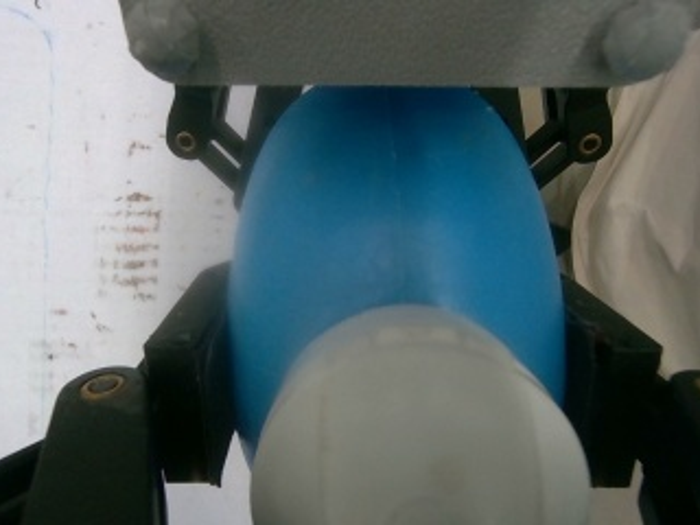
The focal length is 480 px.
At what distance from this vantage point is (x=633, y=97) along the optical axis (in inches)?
16.15

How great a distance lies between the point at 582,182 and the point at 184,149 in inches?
16.34

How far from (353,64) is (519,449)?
50 millimetres

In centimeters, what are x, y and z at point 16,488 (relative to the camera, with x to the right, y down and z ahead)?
(-4.6, 3.1, 6.2)

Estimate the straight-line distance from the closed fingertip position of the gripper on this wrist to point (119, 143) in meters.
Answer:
0.263

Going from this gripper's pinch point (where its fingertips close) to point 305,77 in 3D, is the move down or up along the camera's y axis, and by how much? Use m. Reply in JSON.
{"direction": "up", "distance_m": 0.033}

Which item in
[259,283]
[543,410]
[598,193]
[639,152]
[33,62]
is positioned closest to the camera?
[543,410]

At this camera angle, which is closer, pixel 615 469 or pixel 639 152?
pixel 615 469

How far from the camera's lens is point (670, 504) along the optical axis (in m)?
0.065

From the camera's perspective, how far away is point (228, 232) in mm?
311

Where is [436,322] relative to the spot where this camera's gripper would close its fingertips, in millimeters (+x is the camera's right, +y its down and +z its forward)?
(5, 1, -51)

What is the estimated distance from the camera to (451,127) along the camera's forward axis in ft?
0.257

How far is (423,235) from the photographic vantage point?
2.76 inches

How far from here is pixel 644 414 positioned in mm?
74

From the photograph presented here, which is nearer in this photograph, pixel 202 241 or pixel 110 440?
pixel 110 440

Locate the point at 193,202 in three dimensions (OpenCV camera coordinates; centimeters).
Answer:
(-10.4, -4.0, 30.9)

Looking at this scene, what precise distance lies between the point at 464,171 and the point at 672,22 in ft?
0.106

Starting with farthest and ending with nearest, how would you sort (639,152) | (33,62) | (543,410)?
(639,152) > (33,62) > (543,410)

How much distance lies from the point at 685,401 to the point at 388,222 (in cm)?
4.8

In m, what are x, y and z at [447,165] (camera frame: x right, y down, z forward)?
(0.015, -0.015, 0.075)

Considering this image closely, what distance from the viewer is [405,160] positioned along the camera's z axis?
74mm

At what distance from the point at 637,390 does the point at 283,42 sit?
2.88 inches

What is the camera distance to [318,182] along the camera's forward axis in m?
0.075

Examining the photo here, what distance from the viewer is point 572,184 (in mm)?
453

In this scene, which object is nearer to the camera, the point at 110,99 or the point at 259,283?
the point at 259,283

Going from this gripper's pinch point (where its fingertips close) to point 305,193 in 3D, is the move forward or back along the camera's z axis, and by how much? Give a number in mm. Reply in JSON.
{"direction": "back", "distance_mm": 37}

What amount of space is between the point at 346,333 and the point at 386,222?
0.062ft
